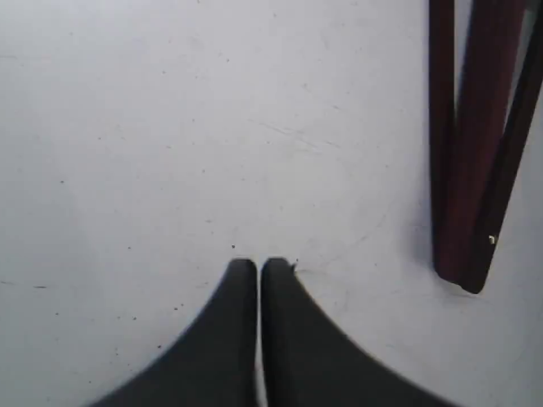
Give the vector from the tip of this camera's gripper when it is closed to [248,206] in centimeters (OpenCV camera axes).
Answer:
(-0.7, -2.1, 8.8)

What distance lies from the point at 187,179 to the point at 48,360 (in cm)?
8.5

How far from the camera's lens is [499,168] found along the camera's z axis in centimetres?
22.3

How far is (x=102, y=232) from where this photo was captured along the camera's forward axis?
0.626ft

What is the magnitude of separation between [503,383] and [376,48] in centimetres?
19.6

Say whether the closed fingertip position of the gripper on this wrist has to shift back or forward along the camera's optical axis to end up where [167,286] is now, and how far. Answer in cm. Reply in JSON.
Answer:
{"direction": "forward", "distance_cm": 8.2}

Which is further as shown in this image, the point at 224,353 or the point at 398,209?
the point at 398,209

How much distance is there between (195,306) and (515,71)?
174mm

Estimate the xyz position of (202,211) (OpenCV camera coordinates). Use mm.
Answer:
(-28, 3, 204)

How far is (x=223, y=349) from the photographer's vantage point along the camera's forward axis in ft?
0.256

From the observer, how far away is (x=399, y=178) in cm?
23.6

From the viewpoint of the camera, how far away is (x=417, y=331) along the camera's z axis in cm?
25.9

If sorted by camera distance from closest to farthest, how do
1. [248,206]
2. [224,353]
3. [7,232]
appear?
[224,353] → [7,232] → [248,206]

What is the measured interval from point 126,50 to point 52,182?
5.4cm

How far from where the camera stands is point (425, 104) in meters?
0.233

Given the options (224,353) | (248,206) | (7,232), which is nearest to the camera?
(224,353)

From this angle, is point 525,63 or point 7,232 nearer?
point 7,232

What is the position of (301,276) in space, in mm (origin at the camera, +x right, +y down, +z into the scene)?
(13, 32, 228)

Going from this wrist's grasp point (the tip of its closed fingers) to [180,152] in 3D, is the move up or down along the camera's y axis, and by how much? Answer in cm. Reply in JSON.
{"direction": "up", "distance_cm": 4.2}

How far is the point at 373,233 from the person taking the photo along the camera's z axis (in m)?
0.237

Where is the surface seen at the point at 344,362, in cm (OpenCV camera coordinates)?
(1.0, 2.2, 7.4)

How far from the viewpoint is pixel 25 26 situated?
0.166m

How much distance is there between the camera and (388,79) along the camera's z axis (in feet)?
0.733

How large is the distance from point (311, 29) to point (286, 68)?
1.9 centimetres

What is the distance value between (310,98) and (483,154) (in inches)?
3.10

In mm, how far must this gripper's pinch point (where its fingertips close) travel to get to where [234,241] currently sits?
90

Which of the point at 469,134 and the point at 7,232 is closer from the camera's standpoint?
the point at 7,232
